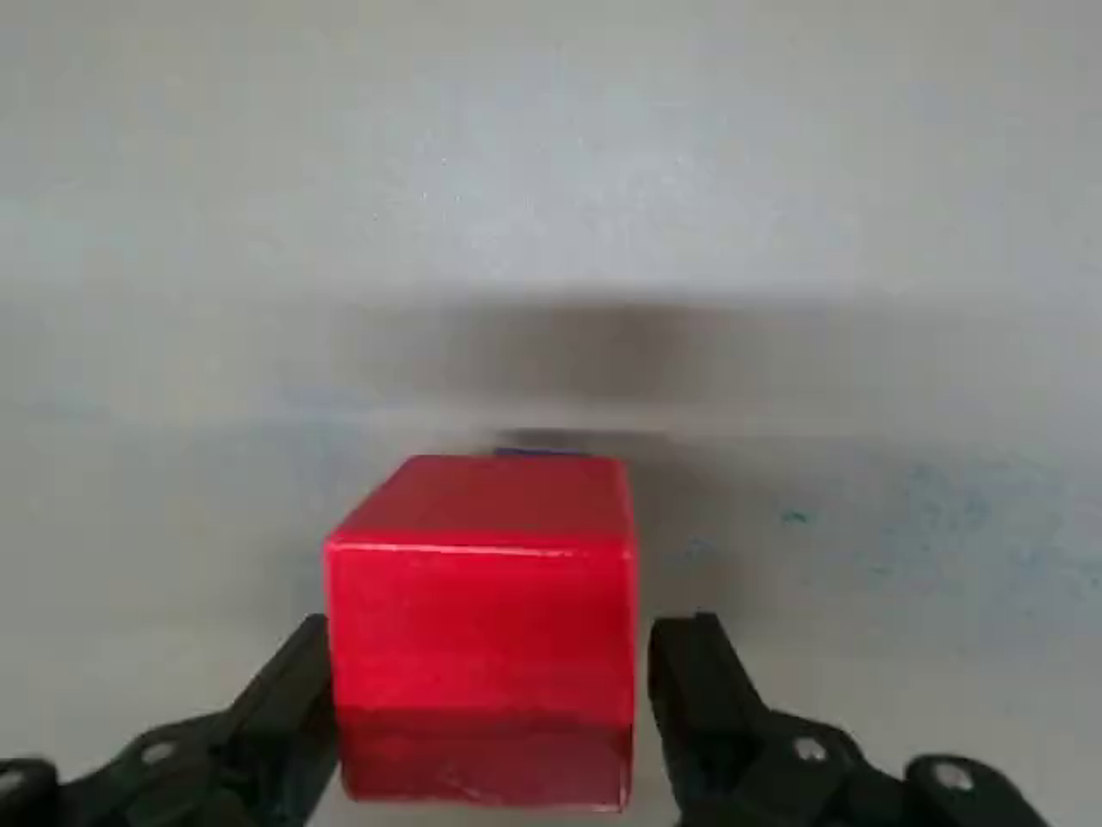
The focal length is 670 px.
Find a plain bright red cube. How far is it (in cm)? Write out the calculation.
Location: (479, 576)
Endpoints: (331, 633), (634, 633)
Size in pixels = 634 - 331 = 303 px
True size ~ 5.0 cm
Depth = focal length * true size / size in pixels = 670 * 5.0 / 303 = 11.1 cm
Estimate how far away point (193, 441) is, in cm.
21.7
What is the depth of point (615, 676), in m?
0.111
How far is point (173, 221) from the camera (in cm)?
20.3
